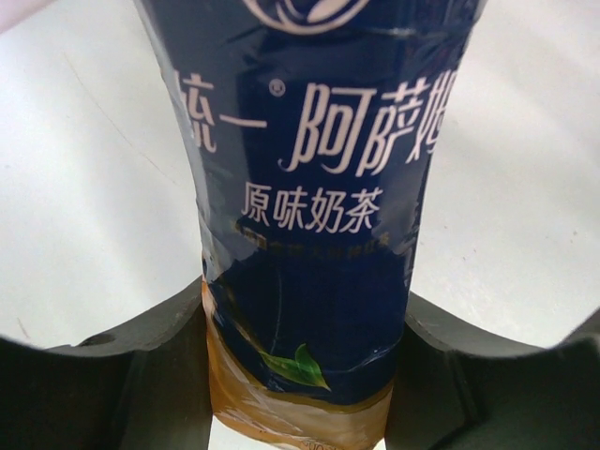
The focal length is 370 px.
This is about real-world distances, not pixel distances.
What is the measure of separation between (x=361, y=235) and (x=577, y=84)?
0.442 metres

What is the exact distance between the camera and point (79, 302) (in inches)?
14.12

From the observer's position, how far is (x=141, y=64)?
448mm

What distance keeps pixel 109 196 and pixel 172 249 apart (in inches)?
3.98

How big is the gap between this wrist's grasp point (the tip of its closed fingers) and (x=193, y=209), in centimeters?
25.7

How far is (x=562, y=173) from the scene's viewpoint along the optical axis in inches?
13.77

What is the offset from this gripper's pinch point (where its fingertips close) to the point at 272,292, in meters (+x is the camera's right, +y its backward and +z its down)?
(-0.004, 0.076, -0.005)

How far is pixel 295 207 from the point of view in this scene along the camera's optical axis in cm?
6.2

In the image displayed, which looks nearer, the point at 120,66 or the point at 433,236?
the point at 433,236

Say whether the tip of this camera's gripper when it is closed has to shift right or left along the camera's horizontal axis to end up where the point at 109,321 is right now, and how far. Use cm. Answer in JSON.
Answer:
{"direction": "left", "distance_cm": 18.5}

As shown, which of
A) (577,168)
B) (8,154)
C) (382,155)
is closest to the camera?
(382,155)

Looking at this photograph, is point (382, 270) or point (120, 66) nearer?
point (382, 270)

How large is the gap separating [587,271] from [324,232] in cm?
35.8

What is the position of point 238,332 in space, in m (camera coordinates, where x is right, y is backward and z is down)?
(-0.015, -0.085, 0.024)

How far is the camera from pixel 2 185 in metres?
0.413

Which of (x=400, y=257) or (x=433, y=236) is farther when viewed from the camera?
(x=433, y=236)

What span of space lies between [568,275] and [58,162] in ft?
1.758

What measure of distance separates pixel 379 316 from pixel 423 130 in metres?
0.038

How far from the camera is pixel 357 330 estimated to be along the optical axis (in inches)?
3.10

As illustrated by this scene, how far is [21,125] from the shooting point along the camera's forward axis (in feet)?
1.436

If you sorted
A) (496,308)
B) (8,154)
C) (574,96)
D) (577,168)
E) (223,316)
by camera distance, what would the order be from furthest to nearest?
(8,154), (574,96), (577,168), (496,308), (223,316)

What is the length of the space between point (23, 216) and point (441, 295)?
441 mm

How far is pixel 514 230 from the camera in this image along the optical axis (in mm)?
338

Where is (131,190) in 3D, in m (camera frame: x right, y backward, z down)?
(-0.185, -0.393, -0.040)

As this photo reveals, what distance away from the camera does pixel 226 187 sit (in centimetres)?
6.5

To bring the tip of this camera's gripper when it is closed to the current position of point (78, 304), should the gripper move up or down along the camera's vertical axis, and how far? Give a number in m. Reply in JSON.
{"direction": "down", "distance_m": 0.058}

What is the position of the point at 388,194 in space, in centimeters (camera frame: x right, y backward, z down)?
(1.5, -6.4, -0.6)
